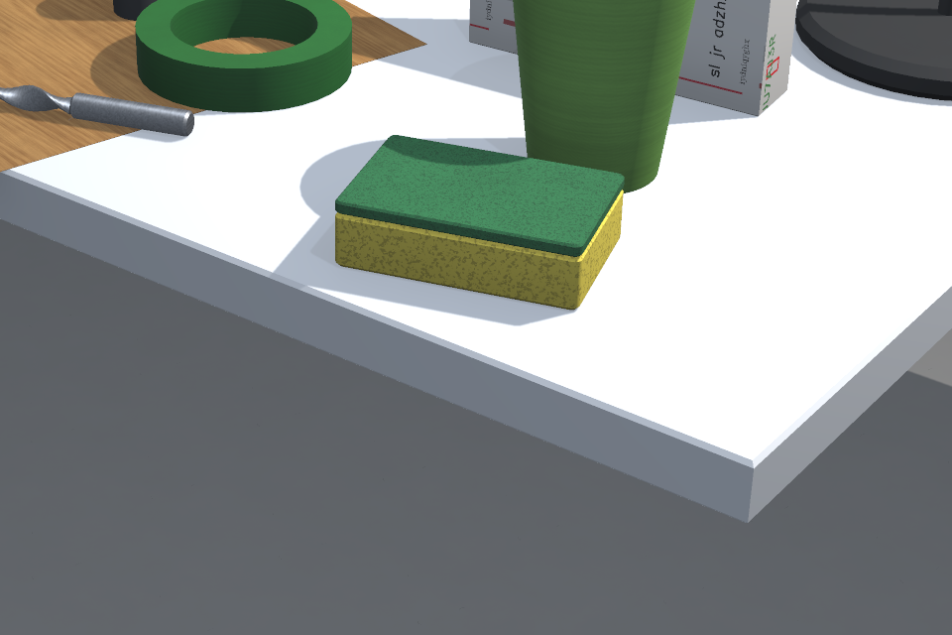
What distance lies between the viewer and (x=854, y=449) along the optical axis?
2.258 metres

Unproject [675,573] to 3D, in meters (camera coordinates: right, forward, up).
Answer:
(0.183, 2.073, -0.235)

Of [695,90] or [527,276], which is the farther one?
[695,90]

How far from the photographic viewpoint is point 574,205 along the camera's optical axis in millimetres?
984

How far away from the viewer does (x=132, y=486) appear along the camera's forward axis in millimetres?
2167

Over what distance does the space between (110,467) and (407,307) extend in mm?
1275

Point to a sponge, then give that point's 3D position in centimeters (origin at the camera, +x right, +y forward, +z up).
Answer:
[480, 221], at (0.2, 96.9, 4.1)

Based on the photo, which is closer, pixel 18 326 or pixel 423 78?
pixel 423 78

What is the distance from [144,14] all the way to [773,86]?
0.326m

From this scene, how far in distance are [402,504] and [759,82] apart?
3.555ft

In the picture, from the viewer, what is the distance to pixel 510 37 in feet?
3.931

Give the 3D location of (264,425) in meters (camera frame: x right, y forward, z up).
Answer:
(-0.212, 2.266, -0.108)

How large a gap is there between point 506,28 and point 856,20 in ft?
0.616

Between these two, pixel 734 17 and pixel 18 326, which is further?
pixel 18 326

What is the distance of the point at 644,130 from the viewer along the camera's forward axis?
104.9 cm

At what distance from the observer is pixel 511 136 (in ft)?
3.662

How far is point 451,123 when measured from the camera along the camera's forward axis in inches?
44.36

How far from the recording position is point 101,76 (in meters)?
1.162
